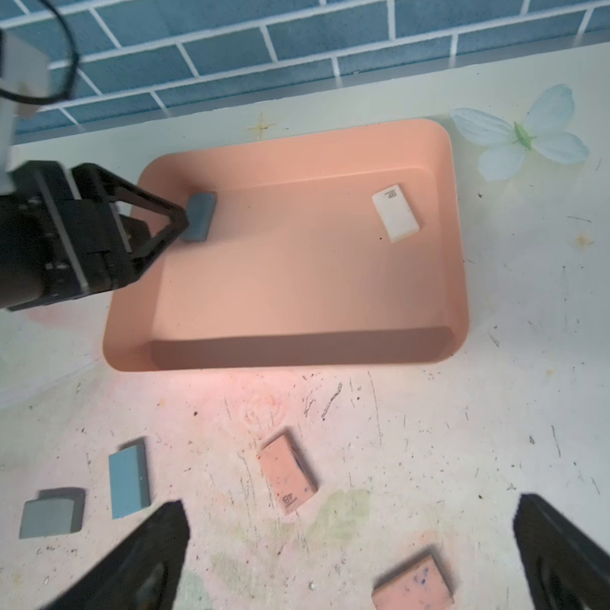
Q: If the camera were centred on the grey-blue eraser near (x=126, y=462) and should pan to centre the speckled pink eraser near (x=292, y=484), which pan direction would be an error, left or right?
A: right B: left
A: B
Q: If the photo were rotated 90 degrees clockwise, would the speckled pink eraser near (x=292, y=484) appear below or above the grey-blue eraser near (x=126, y=462)?
A: below B: above
A: A
Q: If pixel rows were numbered from the bottom of the photo upward, which of the speckled pink eraser near (x=292, y=484) or the white eraser near (x=390, y=202) would sit on a lower-numbered row?
A: the speckled pink eraser B: the white eraser
A: A
